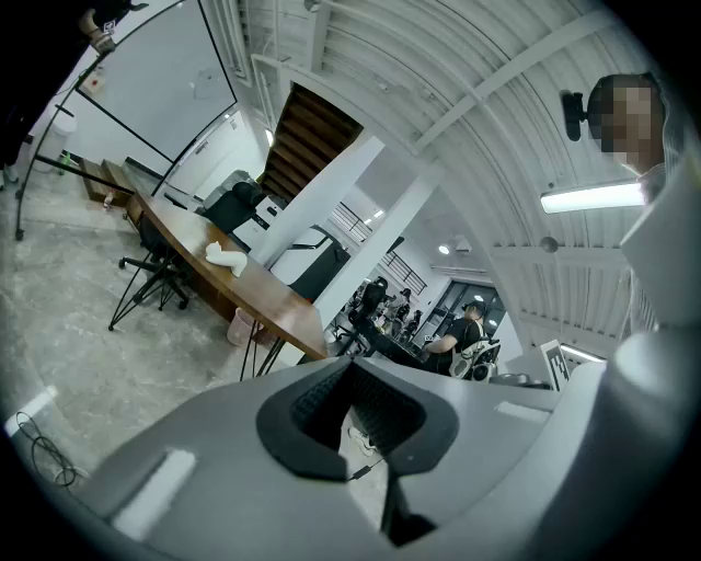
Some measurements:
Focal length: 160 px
sensor-to-table at column 257, row 297 distance - 0.56 m.
camera-nearest of the surface at column 398, row 222 and the surface at column 325, row 268 - The surface at column 398, row 222.
depth offset the surface at column 494, row 252 relative to the surface at column 463, row 167 - 0.56 m.
the surface at column 445, row 136 camera distance - 1.35 m.
camera distance difference the surface at column 411, row 263 vs the surface at column 344, row 164 - 5.31 m.
range the table at column 257, row 297 to the surface at column 325, row 268 - 1.39 m.
